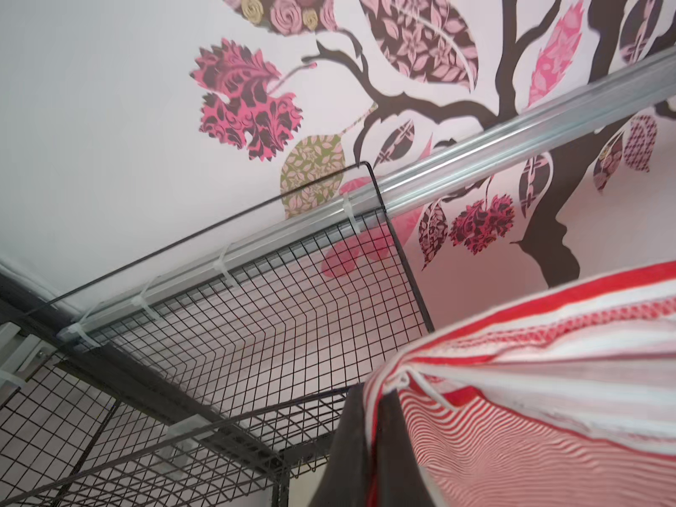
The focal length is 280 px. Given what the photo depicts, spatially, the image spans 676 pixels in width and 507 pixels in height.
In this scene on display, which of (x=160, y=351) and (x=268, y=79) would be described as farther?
(x=160, y=351)

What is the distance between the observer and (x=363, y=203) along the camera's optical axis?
290 mm

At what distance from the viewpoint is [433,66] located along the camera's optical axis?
0.238 m

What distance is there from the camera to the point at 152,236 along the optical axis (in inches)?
12.41

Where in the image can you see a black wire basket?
(220, 329)

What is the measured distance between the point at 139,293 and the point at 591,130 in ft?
1.652

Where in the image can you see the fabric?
[572,395]

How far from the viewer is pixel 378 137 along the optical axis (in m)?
0.270

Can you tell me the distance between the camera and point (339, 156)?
0.279 meters

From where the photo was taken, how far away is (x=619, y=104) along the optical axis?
0.248 m

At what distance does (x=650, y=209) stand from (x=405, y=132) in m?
0.372

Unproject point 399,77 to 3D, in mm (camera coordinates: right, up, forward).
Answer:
(56, 145, 243)

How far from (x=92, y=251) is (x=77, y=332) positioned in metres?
0.081

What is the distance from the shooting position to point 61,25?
213 mm

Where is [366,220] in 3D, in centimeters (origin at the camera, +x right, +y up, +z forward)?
(3.2, 3.4, 30.1)

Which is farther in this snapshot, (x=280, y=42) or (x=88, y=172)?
(x=88, y=172)

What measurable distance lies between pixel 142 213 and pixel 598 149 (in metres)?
0.500

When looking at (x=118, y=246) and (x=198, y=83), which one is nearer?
(x=198, y=83)

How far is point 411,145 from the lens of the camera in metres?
0.278
